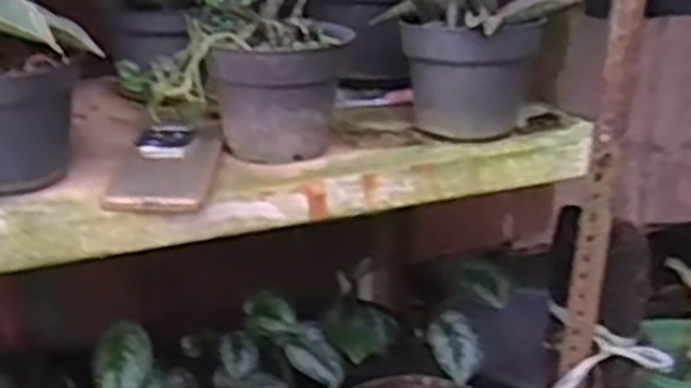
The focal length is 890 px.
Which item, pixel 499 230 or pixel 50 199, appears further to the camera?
pixel 499 230

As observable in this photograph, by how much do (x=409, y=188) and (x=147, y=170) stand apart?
0.688ft

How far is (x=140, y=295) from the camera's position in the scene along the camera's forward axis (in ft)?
3.854

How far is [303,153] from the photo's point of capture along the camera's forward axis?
2.424 feet

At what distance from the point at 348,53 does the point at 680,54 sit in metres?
0.680

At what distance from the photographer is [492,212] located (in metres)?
1.400

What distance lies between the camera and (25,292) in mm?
1112

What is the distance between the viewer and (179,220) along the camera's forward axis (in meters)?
0.653

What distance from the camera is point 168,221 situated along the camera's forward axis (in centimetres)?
64.8

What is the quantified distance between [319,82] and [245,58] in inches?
2.37

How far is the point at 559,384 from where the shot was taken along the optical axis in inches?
34.97

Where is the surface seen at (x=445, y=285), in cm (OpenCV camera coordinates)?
(13.5, 12.9, 127.7)

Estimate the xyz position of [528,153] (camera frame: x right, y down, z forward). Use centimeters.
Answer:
(14.8, -3.3, 77.6)

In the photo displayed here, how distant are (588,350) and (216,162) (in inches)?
15.84

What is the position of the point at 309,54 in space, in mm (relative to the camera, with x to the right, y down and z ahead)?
(-30, -106, 688)

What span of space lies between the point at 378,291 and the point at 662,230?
23.13 inches

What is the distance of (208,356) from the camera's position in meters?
1.047

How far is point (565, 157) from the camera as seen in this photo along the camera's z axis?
0.788 m

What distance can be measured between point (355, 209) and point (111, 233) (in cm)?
19.8
